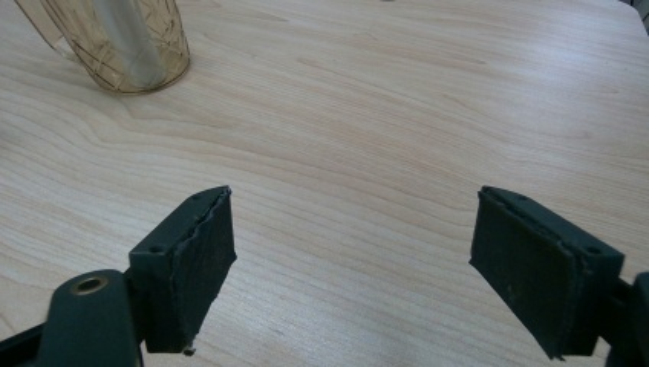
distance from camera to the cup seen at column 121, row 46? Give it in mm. Approx. 205 mm
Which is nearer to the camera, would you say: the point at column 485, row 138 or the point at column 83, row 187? The point at column 83, row 187
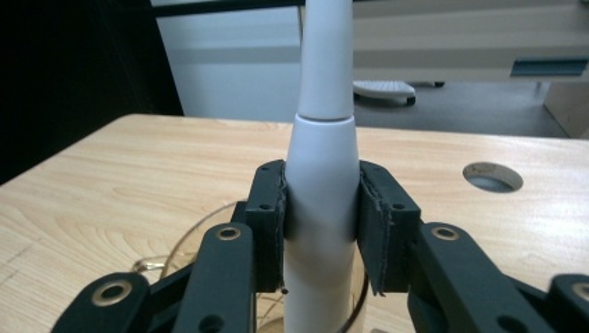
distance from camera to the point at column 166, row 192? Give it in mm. Approx. 328 mm
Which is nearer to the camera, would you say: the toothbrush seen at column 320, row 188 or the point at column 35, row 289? The toothbrush seen at column 320, row 188
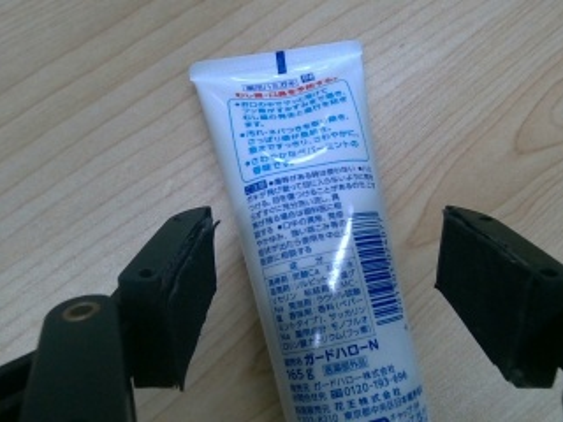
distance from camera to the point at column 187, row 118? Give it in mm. Approx. 140 mm
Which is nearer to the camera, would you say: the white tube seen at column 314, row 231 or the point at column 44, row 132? The white tube seen at column 314, row 231
